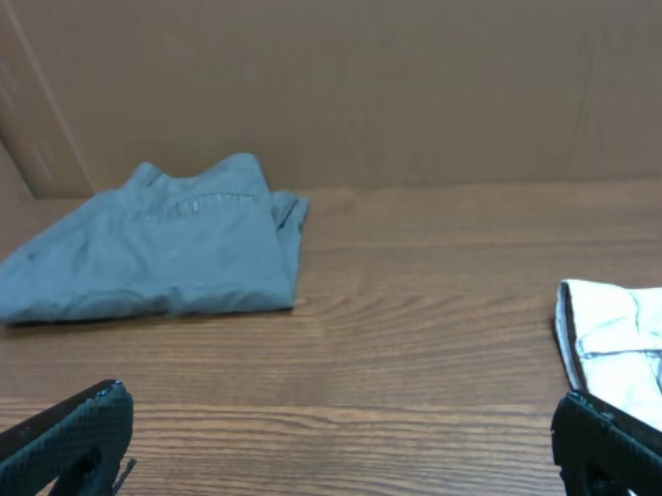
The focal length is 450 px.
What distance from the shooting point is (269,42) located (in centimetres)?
51.8

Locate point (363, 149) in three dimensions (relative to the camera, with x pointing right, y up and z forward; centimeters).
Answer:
(4.2, 12.7, 57.9)

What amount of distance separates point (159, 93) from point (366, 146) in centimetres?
26.9

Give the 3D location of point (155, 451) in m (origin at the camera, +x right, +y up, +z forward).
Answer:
(-0.111, -0.128, 0.284)

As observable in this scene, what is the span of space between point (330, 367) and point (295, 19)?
1.268 ft

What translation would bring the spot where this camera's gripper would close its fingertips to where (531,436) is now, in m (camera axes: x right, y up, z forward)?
(0.120, -0.080, 0.171)

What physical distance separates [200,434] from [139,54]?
0.457 meters

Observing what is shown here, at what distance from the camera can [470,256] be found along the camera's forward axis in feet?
1.449

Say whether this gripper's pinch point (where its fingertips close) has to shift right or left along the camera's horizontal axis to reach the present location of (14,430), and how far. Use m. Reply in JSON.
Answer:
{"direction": "left", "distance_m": 0.051}

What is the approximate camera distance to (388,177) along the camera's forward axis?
23.47 inches

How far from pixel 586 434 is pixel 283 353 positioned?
0.931ft

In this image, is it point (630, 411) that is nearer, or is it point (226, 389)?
point (630, 411)

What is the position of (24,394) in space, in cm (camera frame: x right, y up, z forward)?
(-22.8, -10.9, 33.7)

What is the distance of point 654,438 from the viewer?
6.8 cm

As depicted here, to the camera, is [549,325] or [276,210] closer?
[549,325]

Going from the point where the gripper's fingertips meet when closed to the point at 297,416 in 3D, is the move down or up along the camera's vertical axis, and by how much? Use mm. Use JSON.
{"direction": "down", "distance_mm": 78}

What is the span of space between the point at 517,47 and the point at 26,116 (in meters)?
0.631

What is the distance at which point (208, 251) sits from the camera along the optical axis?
0.432 meters

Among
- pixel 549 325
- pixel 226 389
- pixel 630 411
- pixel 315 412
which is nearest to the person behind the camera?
pixel 630 411

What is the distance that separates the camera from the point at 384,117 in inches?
21.80

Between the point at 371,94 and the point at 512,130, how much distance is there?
180mm

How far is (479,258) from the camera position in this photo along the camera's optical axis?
0.438 metres

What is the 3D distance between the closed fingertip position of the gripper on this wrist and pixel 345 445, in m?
0.199

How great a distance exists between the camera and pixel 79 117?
60.0 centimetres

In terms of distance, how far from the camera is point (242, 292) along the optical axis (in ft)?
1.257

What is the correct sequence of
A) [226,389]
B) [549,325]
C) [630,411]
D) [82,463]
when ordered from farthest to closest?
[549,325], [226,389], [630,411], [82,463]

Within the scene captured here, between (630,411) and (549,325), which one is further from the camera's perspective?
(549,325)
